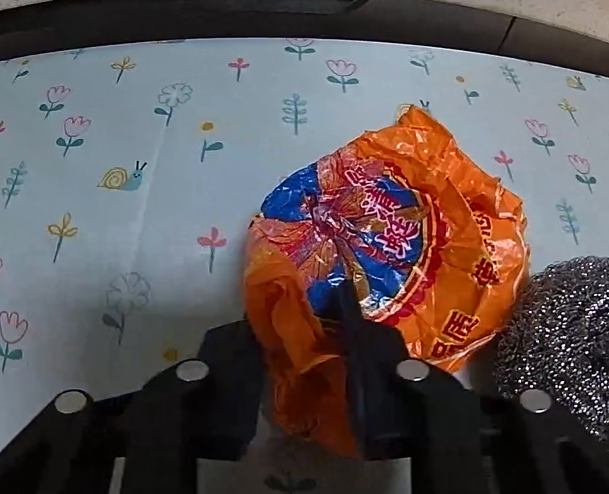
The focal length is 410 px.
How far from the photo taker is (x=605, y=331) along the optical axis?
9.4cm

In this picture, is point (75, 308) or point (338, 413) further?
point (75, 308)

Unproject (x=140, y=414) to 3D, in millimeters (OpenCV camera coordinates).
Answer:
(-30, 32, 67)

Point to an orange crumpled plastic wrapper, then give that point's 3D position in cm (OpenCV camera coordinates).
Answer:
(385, 240), at (2.3, -0.2, 11.3)

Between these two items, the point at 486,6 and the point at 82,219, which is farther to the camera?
the point at 486,6

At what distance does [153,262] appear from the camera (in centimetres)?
14.0

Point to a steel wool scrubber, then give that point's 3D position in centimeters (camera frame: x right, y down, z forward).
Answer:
[588,346], at (7.9, 3.1, 9.3)

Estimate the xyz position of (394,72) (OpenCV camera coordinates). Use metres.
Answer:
(0.047, -0.089, 0.192)

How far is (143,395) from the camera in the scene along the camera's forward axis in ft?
0.235

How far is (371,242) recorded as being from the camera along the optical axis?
11.3cm

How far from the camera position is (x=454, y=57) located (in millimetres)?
203

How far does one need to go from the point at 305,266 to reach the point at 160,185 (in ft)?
0.255

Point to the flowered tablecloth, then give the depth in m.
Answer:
[35,221], 0.142 m

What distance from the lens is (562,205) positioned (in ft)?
0.537

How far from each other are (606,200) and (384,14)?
158 millimetres

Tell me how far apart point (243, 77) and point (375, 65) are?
0.069 meters

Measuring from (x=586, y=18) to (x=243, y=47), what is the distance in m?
0.218

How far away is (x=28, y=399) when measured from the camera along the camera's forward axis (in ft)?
0.370

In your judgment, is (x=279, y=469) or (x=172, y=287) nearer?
(x=279, y=469)

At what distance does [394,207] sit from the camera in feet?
0.384
